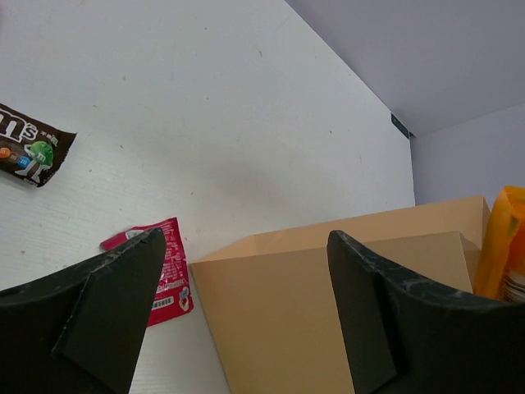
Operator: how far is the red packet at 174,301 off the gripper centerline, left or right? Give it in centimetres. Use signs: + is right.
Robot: -8.2
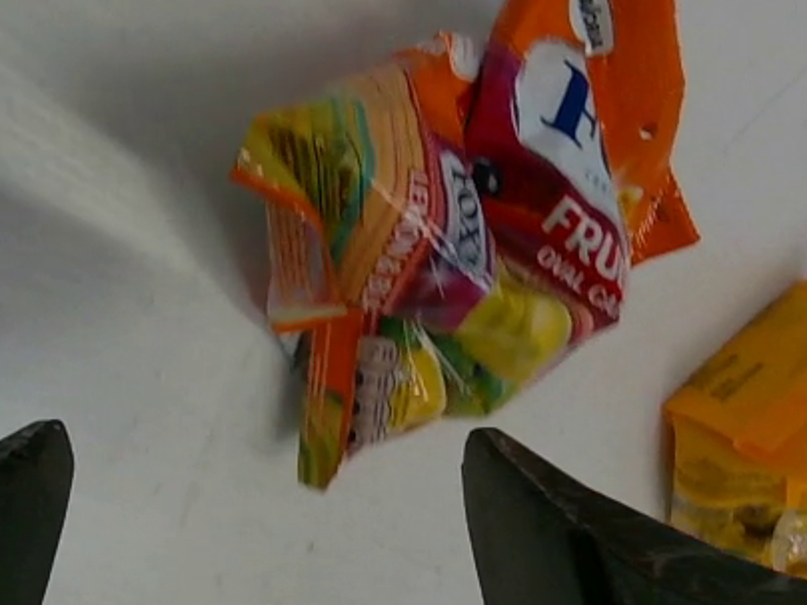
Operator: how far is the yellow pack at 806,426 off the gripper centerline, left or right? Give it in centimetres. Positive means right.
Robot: 22.7
